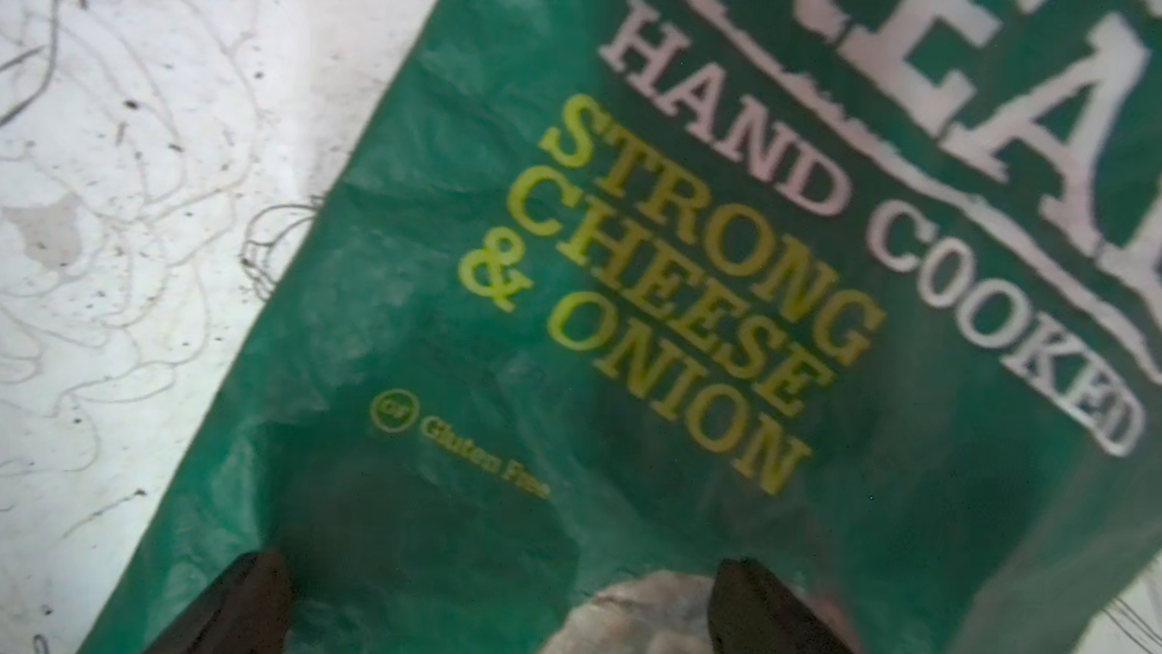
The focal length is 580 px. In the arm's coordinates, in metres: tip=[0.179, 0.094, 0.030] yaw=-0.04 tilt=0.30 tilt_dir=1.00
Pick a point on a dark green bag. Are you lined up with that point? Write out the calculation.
Dark green bag: at (831, 246)
Spot straight below the gripper: (495, 543)
Offset right in the picture ~ 0.059 m
Offset up in the picture ~ 0.049 m
Picture right, in the arm's axes = (cos(yaw), sin(yaw)) = (cos(-0.04), sin(-0.04)) = (0.999, -0.040)
Picture up, in the arm's axes = (-sin(yaw), cos(yaw)) = (0.040, 0.999)
Move = offset right * picture right + offset up * picture up = 0.059 * (0.999, -0.040) + 0.049 * (0.040, 0.999) = (0.061, 0.047) m
Goal = tip + move = (0.179, 0.094) + (0.061, 0.047) = (0.240, 0.141) m
Length of the move = sqrt(0.061**2 + 0.047**2) = 0.077 m
Lined up (within 0.02 m)? 0.077 >= 0.02, so no
